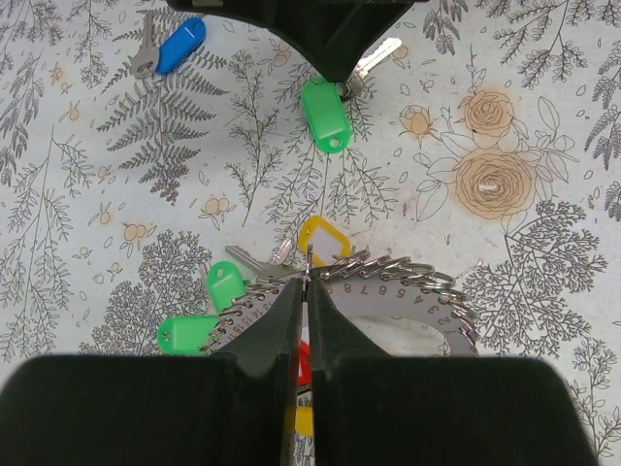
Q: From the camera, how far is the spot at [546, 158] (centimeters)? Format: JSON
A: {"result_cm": 19.9}
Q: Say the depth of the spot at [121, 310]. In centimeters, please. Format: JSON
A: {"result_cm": 23.9}
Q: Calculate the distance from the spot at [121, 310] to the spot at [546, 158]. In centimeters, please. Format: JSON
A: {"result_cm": 26.5}
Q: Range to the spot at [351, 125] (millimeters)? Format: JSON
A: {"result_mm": 227}
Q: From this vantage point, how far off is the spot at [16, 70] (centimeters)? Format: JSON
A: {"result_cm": 29.8}
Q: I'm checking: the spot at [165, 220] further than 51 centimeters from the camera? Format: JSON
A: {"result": false}
